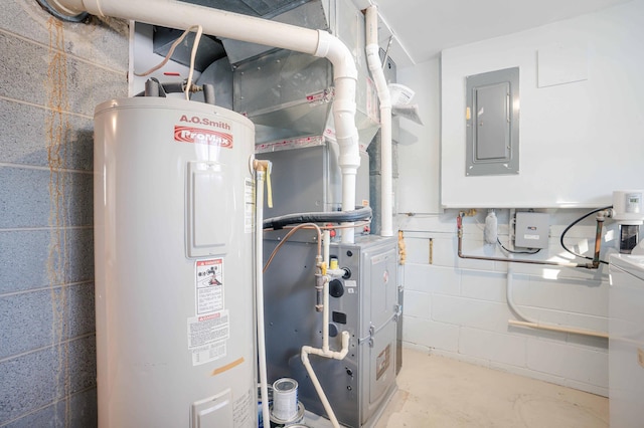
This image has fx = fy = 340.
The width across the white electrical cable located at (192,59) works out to 0.9 cm.
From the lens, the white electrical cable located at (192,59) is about 96.2 cm away.
